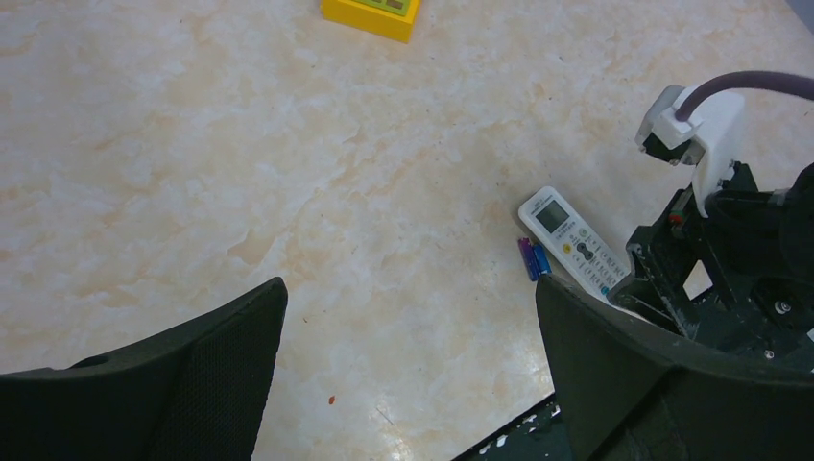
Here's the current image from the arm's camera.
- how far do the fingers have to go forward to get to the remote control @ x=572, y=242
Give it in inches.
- Approximately 6.6 in.
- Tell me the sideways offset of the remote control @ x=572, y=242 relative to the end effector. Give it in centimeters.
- It's 15.2 cm to the right.
